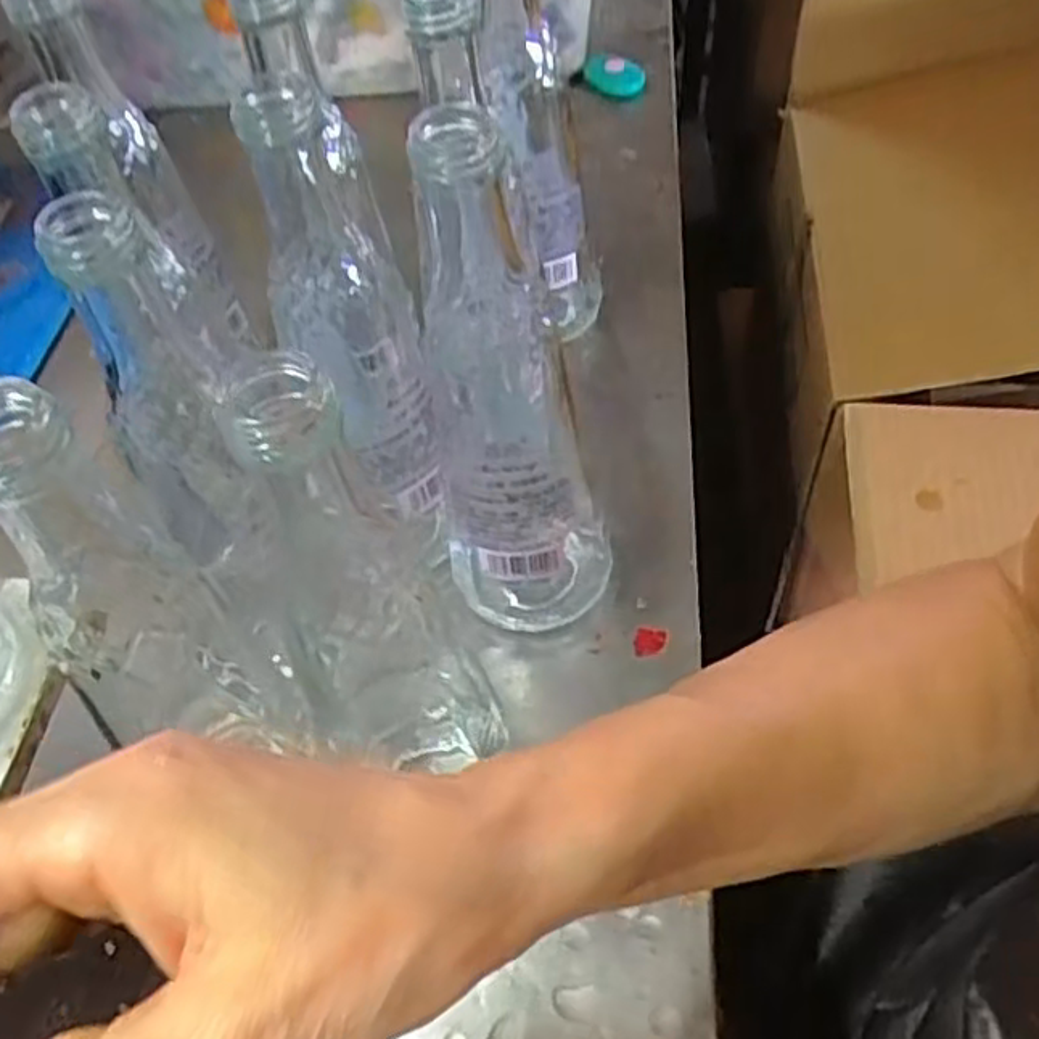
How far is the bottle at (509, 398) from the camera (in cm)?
35.7
